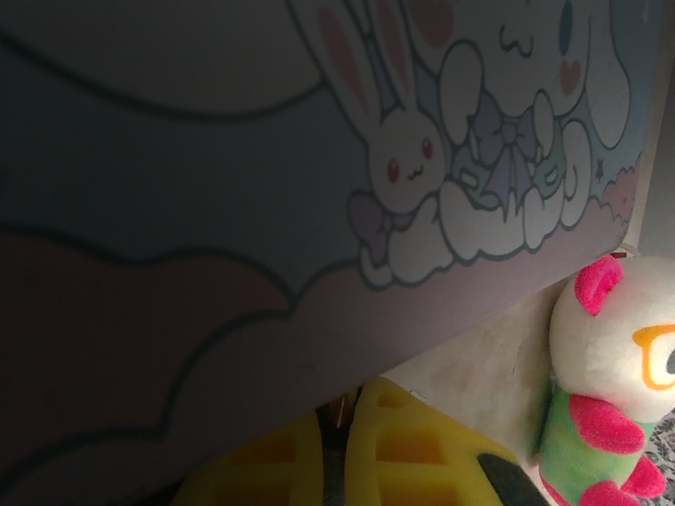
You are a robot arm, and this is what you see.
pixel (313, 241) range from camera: 5.4 centimetres
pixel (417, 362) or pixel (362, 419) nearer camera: Pixel (362, 419)
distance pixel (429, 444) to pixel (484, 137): 5.2 centimetres
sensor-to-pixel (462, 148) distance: 6.7 centimetres
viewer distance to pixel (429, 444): 6.9 centimetres
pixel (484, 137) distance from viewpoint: 7.0 centimetres
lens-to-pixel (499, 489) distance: 5.5 centimetres
